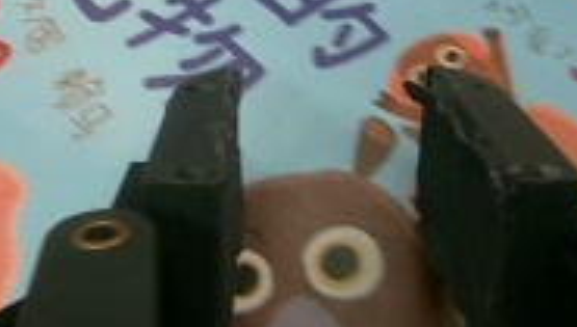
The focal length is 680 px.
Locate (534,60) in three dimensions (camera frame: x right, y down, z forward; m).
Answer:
(0.045, -0.019, 0.122)

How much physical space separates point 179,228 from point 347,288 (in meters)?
0.043

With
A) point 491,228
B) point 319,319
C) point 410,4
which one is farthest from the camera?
point 410,4

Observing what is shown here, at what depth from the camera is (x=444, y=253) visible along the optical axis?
0.301 feet

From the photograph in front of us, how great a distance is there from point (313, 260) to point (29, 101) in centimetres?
6.1

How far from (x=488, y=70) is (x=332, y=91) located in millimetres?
28

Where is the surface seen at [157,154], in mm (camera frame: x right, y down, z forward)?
(-15, -1, 76)

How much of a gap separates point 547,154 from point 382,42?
0.195 ft

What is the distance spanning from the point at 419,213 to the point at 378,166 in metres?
0.011

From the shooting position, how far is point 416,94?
0.118 metres

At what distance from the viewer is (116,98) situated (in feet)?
0.408

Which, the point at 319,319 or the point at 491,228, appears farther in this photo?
the point at 319,319

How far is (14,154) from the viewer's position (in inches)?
4.76

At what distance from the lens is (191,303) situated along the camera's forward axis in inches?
2.89

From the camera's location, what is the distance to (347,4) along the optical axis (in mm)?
130

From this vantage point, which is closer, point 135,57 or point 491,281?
point 491,281

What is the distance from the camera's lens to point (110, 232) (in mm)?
69

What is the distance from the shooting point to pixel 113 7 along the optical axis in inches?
5.25

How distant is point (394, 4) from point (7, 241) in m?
0.082

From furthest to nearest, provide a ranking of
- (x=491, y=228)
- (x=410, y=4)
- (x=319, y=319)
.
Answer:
(x=410, y=4) > (x=319, y=319) > (x=491, y=228)

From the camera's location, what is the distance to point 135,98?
0.407ft

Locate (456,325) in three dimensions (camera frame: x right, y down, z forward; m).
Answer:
(0.025, 0.024, 0.104)

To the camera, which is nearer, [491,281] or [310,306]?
[491,281]
